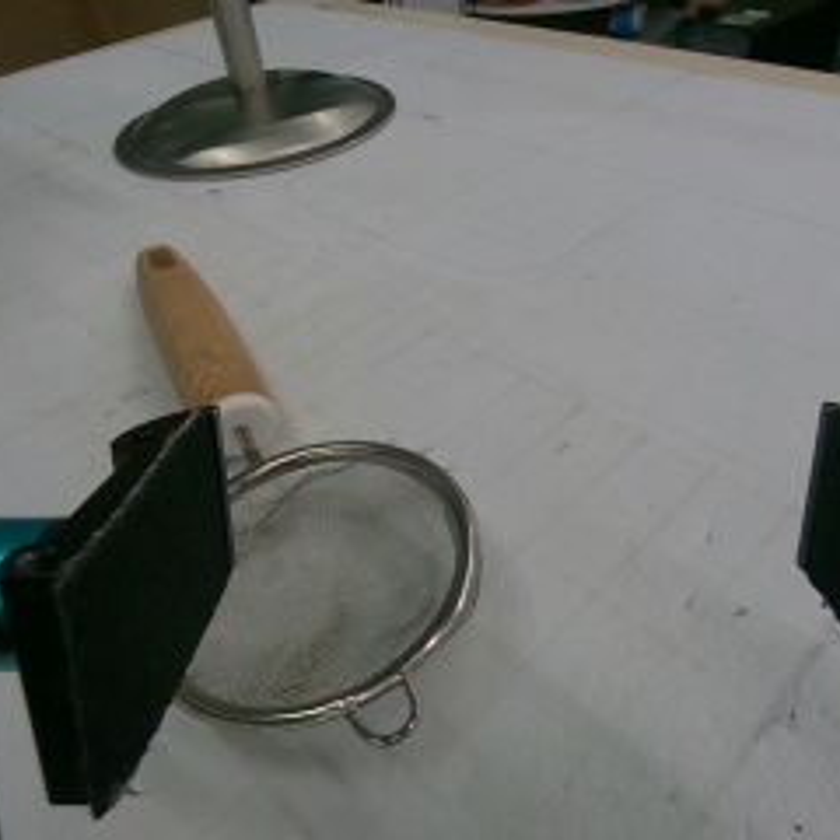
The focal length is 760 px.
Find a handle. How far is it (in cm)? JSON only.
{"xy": [204, 351], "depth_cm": 20.7}
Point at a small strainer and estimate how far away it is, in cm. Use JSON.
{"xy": [351, 589], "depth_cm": 16.8}
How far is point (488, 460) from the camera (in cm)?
19.5
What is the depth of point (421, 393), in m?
0.218
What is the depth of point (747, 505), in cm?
17.6
